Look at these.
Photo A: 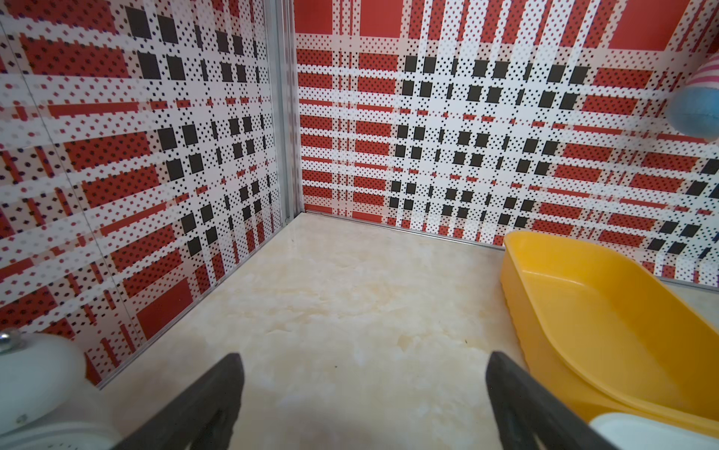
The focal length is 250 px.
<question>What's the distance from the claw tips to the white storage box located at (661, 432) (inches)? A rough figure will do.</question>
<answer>8</answer>
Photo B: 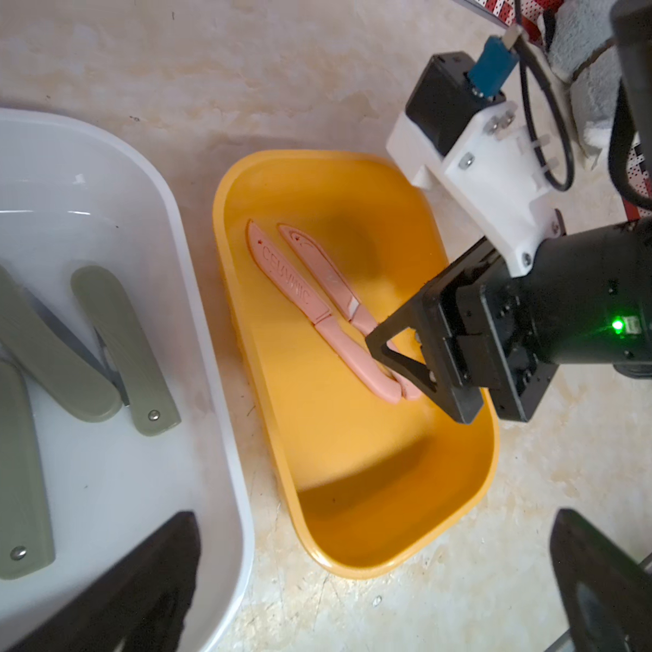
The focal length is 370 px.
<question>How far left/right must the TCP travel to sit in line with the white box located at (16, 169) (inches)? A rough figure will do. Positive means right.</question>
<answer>-7</answer>
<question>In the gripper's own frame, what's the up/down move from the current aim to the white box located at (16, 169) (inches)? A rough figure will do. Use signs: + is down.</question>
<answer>-3</answer>
